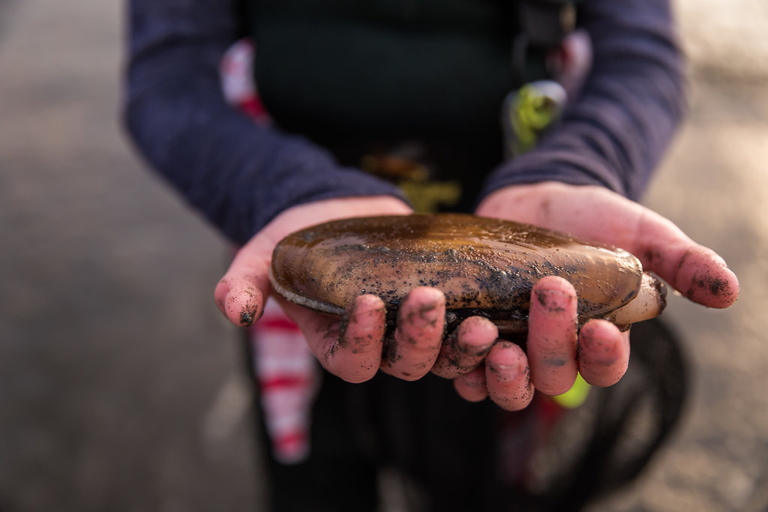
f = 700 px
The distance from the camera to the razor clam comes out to 25.0 centimeters.
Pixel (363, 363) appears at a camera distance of 22.6 centimeters.
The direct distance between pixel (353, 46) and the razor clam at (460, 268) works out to 16.0 centimeters.
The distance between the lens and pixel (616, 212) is 27.1 centimeters.
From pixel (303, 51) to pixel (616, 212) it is 17.9 centimeters.
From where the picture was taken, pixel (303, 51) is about 35.6 centimeters away.
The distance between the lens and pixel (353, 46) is 35.6 centimeters.
